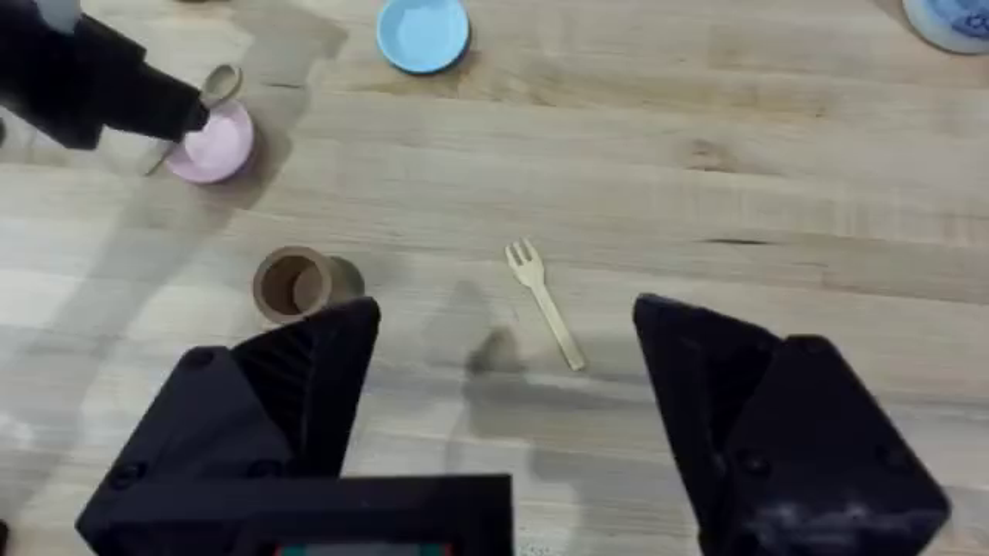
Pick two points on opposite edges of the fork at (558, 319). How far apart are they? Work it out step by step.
Actual size ≈ 11.3 cm
Edges: (514, 243), (585, 366)
Size in pixels = √((585 - 514)² + (366 - 243)²) = 142 px
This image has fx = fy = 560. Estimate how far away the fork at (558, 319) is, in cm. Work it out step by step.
Depth = focal length · actual size / size in pixels = 560 · 11.3 / 142 = 44.6 cm
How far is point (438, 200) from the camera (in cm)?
46.9
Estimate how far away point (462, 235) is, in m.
0.464
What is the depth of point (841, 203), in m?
0.458
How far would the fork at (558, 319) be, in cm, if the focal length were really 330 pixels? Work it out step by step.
Depth = focal length · actual size / size in pixels = 330 · 11.3 / 142 = 26.3 cm
